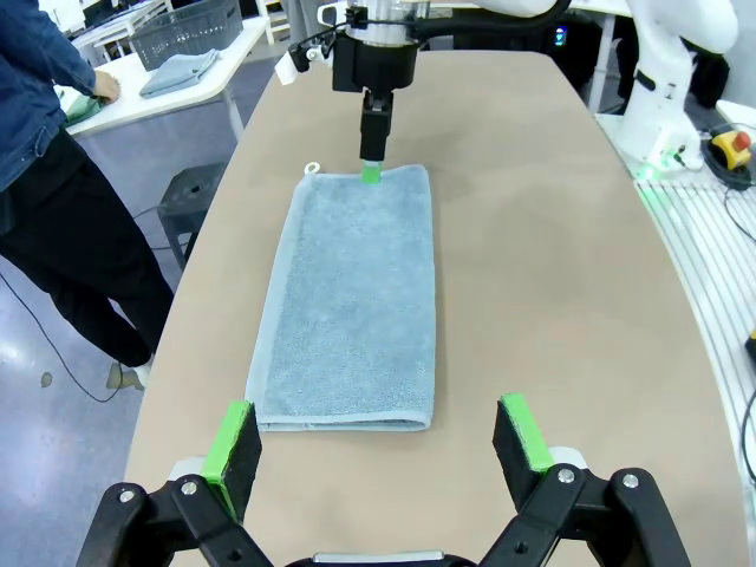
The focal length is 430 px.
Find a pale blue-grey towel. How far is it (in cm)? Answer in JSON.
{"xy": [349, 297], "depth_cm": 44.5}
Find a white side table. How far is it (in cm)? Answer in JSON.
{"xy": [238, 53], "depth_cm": 98.3}
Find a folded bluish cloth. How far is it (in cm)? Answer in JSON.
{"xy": [178, 73], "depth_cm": 84.6}
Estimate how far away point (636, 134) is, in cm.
71.2
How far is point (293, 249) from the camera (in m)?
0.496
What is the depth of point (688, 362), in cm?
35.5
